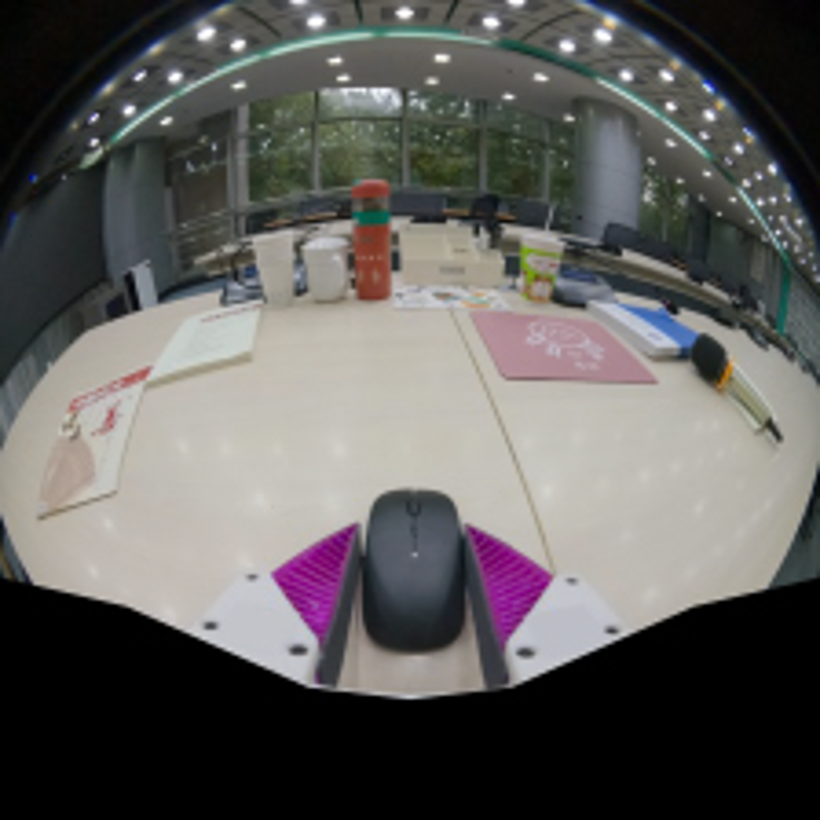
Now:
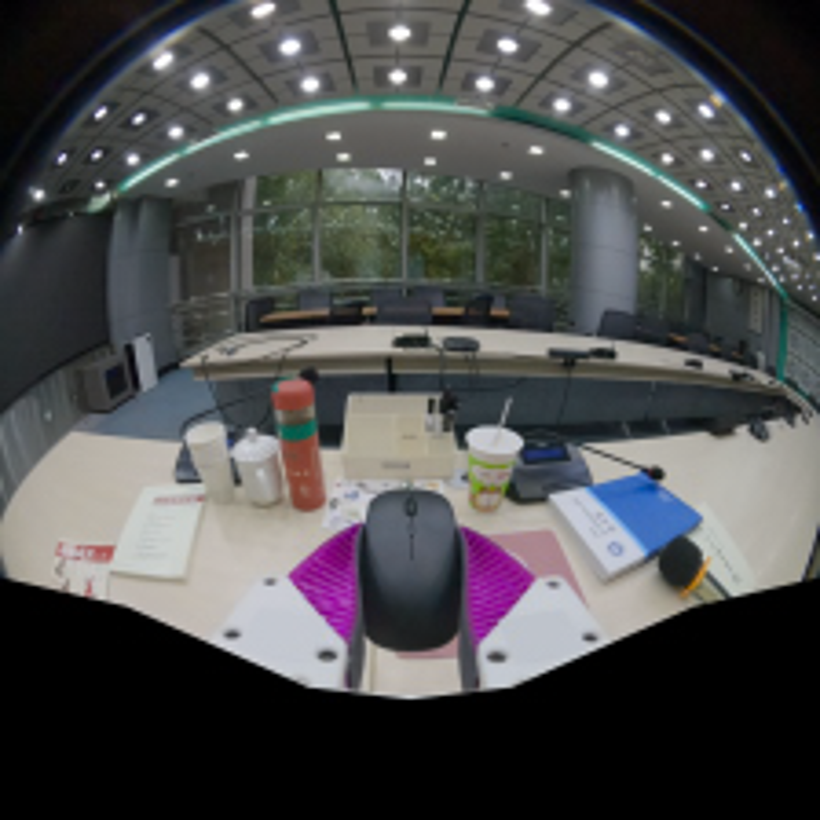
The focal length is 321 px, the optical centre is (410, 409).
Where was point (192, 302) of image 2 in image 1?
[187, 226]
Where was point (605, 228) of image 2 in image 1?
[609, 152]
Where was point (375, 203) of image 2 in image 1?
[374, 119]
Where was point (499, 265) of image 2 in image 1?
[499, 180]
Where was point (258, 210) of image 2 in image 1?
[252, 133]
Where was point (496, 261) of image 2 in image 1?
[495, 177]
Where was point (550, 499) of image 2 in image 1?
[591, 304]
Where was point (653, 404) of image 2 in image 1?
hidden
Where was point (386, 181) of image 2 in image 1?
[386, 99]
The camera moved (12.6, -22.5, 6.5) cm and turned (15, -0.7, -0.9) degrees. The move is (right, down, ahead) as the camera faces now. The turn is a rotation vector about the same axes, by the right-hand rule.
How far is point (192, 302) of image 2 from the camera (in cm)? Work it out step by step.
Same point in image 1: (187, 226)
Lens distortion: too large to triangulate
Estimated depth ≈ 426.0 cm
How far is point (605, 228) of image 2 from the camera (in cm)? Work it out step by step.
Same point in image 1: (609, 152)
Lens distortion: too large to triangulate
Estimated depth ≈ 292.6 cm
